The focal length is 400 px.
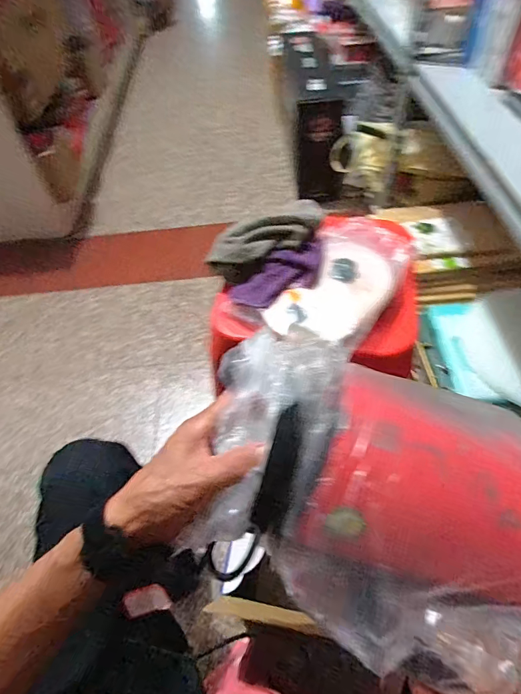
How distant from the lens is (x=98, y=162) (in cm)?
198.5

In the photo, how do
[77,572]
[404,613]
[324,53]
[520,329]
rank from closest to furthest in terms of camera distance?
[404,613], [77,572], [520,329], [324,53]

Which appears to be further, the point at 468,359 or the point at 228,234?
the point at 468,359

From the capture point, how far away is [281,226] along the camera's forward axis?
0.595 metres

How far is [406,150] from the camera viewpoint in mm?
1161

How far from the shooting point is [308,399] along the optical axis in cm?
29.6

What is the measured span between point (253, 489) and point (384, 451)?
3.93 inches

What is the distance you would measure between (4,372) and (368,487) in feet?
3.974

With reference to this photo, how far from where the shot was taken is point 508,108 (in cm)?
78.4

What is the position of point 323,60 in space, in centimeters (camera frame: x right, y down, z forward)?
(26.5, -120.9, 167.6)

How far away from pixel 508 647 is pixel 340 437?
19.2cm

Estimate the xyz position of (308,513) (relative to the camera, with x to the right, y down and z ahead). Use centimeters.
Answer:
(3.4, 11.8, 28.3)

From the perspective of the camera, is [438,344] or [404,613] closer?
[404,613]

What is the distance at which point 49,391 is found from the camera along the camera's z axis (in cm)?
112.8

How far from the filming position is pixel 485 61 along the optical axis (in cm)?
85.4

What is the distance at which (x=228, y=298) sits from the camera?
0.595 m

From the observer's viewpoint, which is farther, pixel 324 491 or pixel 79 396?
pixel 79 396

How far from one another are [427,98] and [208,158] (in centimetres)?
124.8

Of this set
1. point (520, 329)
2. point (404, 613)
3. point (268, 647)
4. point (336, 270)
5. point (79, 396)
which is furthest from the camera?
point (79, 396)

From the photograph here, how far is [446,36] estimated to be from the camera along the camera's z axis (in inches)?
37.21

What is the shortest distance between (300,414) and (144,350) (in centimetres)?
96.9

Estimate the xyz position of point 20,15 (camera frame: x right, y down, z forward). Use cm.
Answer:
(-84.9, -117.5, 141.0)

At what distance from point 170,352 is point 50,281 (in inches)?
32.26
